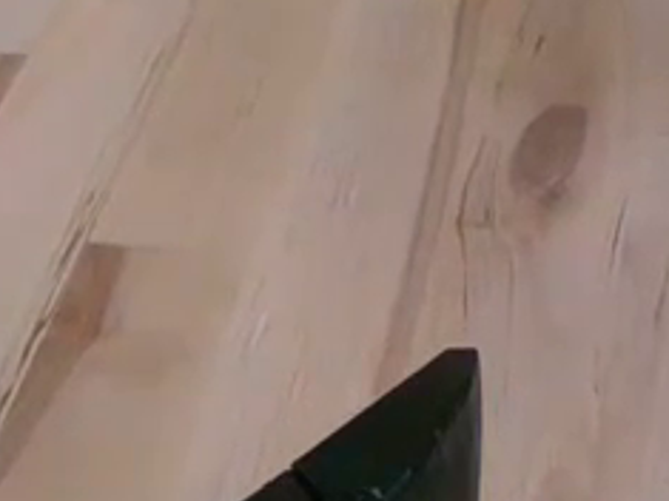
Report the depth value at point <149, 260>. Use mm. 243 mm.
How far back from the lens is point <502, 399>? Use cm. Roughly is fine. 20 cm.
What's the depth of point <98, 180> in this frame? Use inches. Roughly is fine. 10 in.
